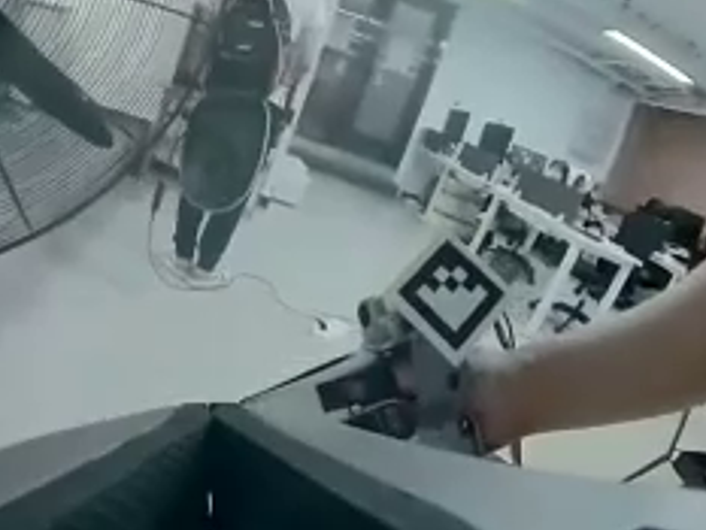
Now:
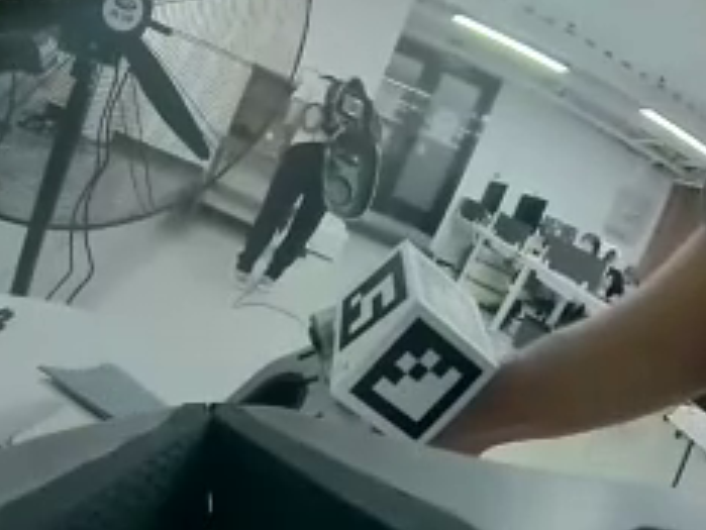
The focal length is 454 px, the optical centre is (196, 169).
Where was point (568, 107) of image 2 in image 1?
[529, 30]
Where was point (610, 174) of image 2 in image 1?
[572, 96]
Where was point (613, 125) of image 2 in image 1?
[575, 47]
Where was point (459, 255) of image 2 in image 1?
[424, 187]
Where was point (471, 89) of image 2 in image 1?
[426, 15]
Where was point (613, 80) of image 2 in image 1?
[576, 1]
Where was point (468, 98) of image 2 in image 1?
[423, 24]
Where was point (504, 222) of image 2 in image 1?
[469, 152]
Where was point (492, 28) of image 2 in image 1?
out of view
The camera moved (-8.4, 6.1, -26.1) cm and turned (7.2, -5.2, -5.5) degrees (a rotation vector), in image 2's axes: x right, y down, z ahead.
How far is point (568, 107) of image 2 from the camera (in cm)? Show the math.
Match in image 1: (529, 30)
Lens distortion: too large to triangulate
Depth by eye ≈ 363.8 cm
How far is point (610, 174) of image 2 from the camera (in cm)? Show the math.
Match in image 1: (572, 96)
Lens distortion: too large to triangulate
Depth by eye ≈ 359.0 cm
